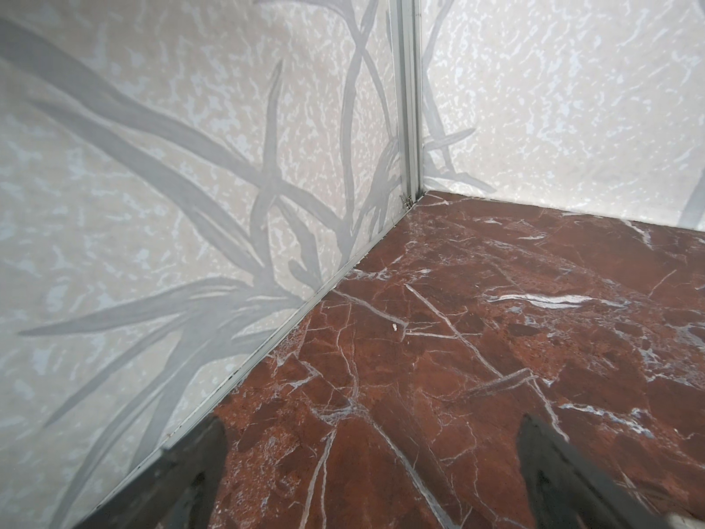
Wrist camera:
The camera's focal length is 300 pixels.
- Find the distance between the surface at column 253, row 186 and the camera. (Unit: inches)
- That's 13.0 inches.
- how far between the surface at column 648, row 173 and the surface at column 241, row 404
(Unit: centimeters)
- Roughly 54.1 centimeters in a straight line.
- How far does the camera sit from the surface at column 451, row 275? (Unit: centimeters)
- Somewhere near 34.8 centimeters.
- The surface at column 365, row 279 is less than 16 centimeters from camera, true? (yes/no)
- no
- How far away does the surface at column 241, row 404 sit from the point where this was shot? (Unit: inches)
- Roughly 10.7 inches.
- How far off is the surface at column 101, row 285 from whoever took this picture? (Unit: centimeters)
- About 24.7 centimeters from the camera.
